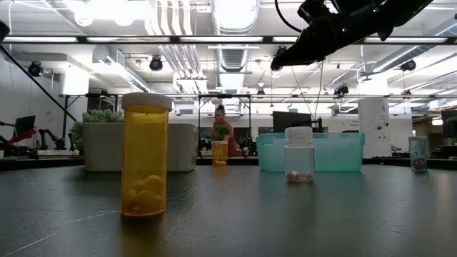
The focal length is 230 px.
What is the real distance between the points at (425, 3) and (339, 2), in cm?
14.0
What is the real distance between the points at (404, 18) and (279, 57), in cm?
23.4
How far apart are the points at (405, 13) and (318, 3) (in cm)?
15.5
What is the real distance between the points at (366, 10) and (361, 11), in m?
0.008
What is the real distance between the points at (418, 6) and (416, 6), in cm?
0.6
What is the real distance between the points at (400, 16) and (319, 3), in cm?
15.3
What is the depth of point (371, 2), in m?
0.42
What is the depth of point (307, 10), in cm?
43.1
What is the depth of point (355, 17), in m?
0.42
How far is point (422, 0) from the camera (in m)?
0.39
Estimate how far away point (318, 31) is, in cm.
37.0
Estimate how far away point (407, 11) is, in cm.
40.7
